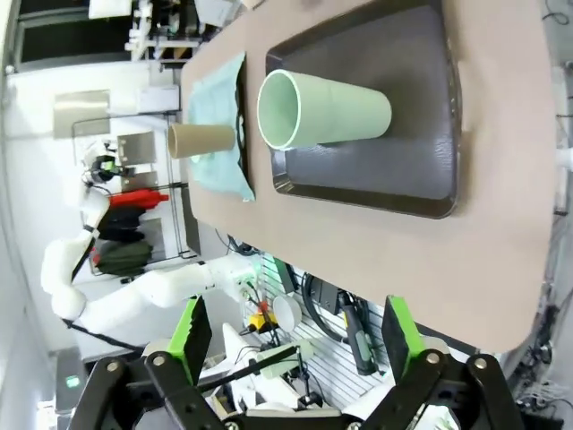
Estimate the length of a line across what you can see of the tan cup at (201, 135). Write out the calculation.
Physical size: about 6.7 cm
Endpoints: (201, 125), (201, 153)
Apparent size = 153 - 125 = 28 px
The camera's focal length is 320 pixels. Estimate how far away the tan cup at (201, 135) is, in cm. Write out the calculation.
Depth = focal length * physical size / apparent size = 320 * 6.7 / 28 = 76.6 cm
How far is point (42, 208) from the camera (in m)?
2.993
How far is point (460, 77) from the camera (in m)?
0.312
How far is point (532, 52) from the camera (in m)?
0.232
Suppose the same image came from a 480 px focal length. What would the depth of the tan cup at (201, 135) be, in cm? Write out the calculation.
Depth = focal length * physical size / apparent size = 480 * 6.7 / 28 = 114.9 cm
